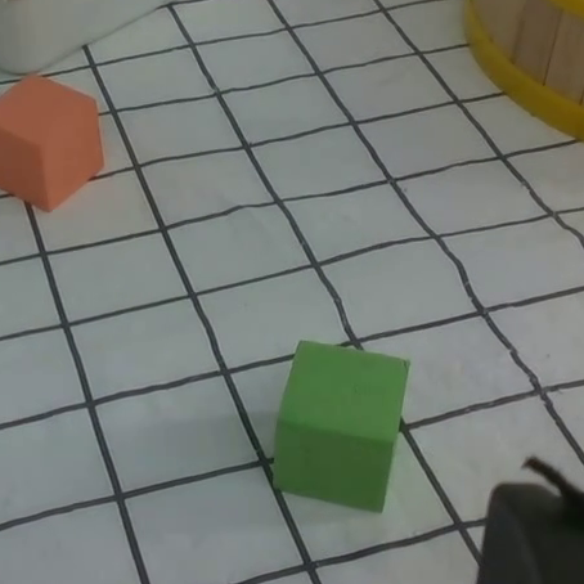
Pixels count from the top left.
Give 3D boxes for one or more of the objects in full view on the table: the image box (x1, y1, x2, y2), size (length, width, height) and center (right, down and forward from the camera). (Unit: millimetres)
1. green cube: [273, 341, 409, 512]; [34, 34, 34]; [14, 44, 363] mm

